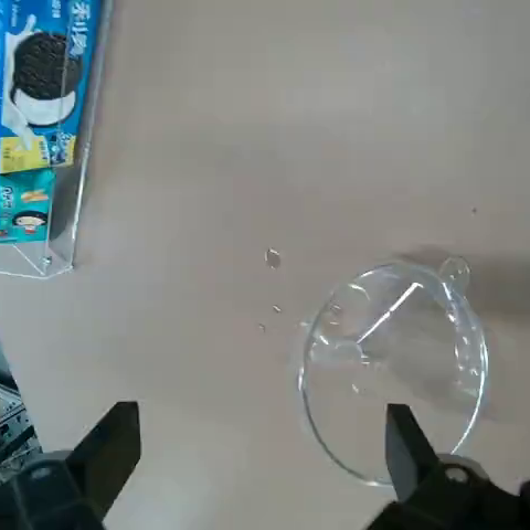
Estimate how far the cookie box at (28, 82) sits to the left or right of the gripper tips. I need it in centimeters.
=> 18.1 cm left
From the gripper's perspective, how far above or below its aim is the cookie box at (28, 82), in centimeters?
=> 16.6 cm up
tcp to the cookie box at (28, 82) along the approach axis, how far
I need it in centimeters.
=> 16.8 cm
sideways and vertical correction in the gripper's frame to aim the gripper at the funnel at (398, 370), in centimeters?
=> 8.0 cm right / 3.3 cm down
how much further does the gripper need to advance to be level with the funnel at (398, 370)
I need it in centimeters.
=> 13.0 cm
